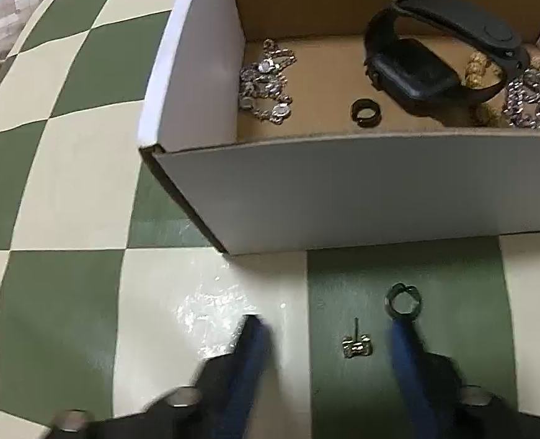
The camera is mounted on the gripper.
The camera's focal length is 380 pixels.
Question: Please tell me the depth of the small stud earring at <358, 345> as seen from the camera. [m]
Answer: about 0.120 meters

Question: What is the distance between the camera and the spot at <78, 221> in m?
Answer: about 0.160 meters

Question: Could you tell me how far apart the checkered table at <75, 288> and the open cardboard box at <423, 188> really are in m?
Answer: about 0.140 meters

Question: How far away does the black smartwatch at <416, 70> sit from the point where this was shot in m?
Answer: about 0.151 meters

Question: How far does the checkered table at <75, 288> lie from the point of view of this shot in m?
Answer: about 0.147 meters

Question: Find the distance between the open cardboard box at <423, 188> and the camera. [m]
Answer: about 0.094 meters

